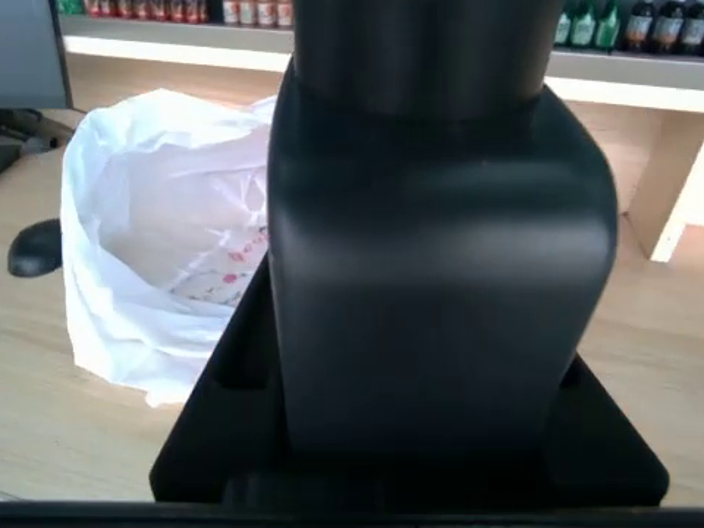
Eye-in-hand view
Input: Distance of the point at x=659, y=87 from the lens?
A) 44.5 cm
B) 67.4 cm
Output: A
Input: Estimate depth: the bag at x=172, y=250.
A) 31.9 cm
B) 120.0 cm
C) 49.7 cm
D) 77.2 cm
Output: C
Input: is the point at x=148, y=220 further away than 30 cm from cam
A) Yes
B) No
Output: A
Input: What's farther from the viewpoint: the point at x=181, y=358 or the point at x=179, y=110?
A) the point at x=181, y=358
B) the point at x=179, y=110
Output: B
